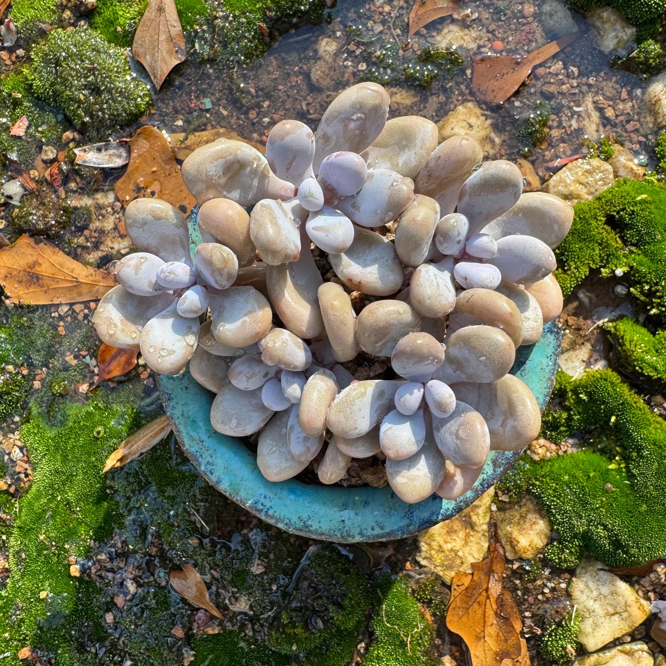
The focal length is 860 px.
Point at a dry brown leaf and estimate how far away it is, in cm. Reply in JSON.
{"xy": [510, 70], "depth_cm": 34.6}
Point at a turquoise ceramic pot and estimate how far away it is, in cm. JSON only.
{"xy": [336, 501], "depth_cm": 25.8}
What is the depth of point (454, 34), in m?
0.348
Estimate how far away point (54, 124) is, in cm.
35.8
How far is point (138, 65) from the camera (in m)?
0.351
